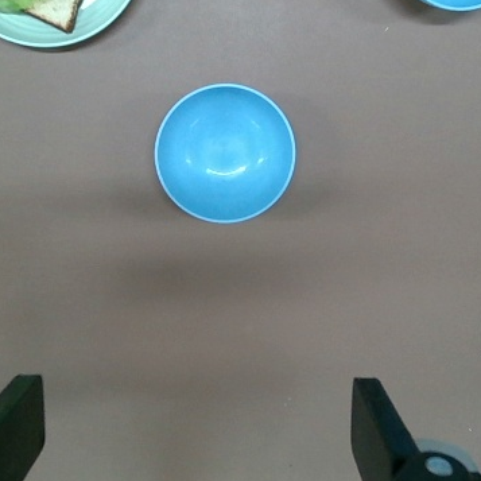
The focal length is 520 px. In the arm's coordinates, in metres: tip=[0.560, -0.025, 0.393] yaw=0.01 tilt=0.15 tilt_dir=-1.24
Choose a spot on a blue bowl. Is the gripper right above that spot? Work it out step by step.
Blue bowl: pixel (224, 151)
Where the gripper would land: (205, 168)
Offset right in the picture ≈ 0.020 m
Offset up in the picture ≈ 0.017 m
Picture right, in the arm's axes = (cos(yaw), sin(yaw)) = (cos(0.01), sin(0.01)) = (1.000, 0.010)
Picture up, in the arm's axes = (-sin(yaw), cos(yaw)) = (-0.010, 1.000)
Move = offset right × picture right + offset up × picture up = 0.020 × (1.000, 0.010) + 0.017 × (-0.010, 1.000) = (0.020, 0.017) m
Goal = tip + move = (0.560, -0.025) + (0.020, 0.017) = (0.580, -0.008) m
Distance to move = √(0.020² + 0.017²) = 0.026 m
Lined up (within 0.02 m)? 0.026 ≥ 0.02, so no
